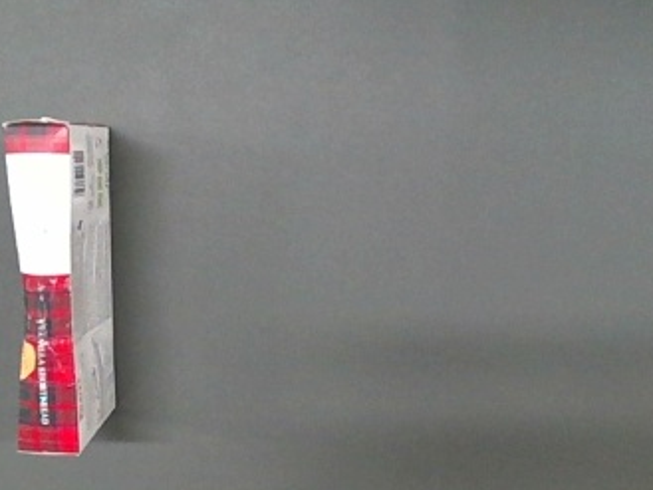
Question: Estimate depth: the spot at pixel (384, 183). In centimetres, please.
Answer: Approximately 54.2 cm.

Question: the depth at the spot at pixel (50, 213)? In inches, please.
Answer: That's 17.2 in.

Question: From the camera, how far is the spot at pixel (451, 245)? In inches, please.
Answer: It's about 21.6 in away.

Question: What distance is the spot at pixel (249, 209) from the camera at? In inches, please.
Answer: Close to 21.2 in.

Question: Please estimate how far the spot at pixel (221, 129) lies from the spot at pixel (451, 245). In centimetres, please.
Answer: Just about 17.9 cm.

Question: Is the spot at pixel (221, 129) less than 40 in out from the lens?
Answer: Yes

